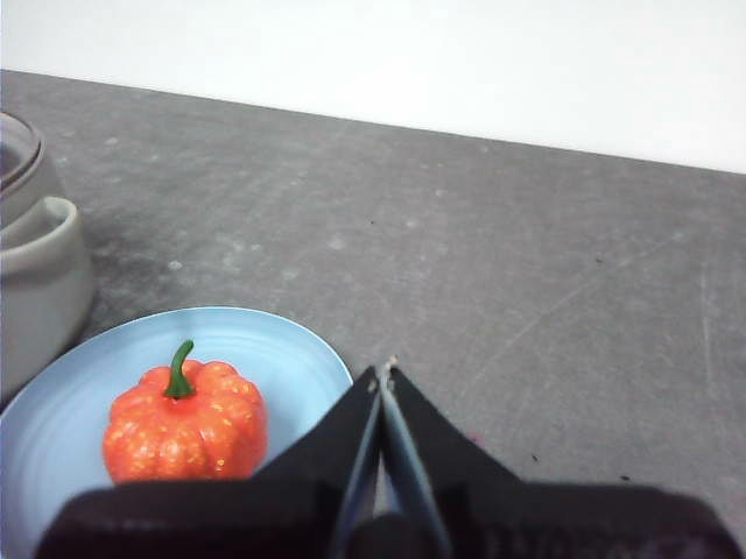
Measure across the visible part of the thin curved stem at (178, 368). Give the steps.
Actual size ~ 2.6 cm
Edges: (178, 347), (178, 398)
Size in the image = 398 - 347 = 51 px
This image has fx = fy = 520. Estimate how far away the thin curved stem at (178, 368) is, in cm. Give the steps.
Distance = focal length * actual size / size in the image = 520 * 2.6 / 51 = 26.5 cm
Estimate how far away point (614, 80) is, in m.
0.68
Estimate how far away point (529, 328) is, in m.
0.42
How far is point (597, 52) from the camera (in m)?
0.66
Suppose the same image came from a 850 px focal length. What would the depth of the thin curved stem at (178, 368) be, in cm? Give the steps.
Distance = focal length * actual size / size in the image = 850 * 2.6 / 51 = 43.3 cm
